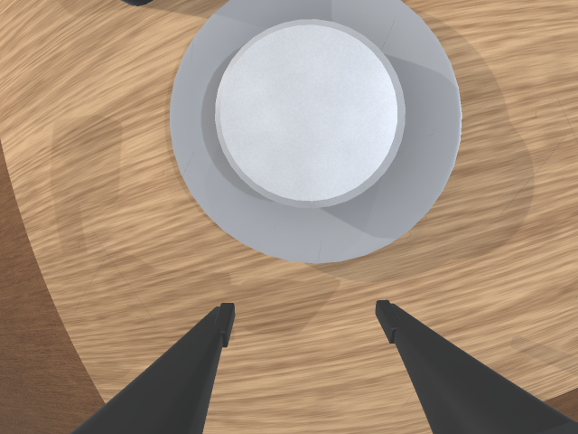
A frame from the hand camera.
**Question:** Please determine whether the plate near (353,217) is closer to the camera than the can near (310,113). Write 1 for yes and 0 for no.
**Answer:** 0

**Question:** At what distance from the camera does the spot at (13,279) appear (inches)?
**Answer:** about 51.6 inches

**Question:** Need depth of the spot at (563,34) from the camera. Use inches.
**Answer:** about 6.0 inches

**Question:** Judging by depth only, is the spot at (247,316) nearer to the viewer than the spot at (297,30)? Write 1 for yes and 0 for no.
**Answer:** 0

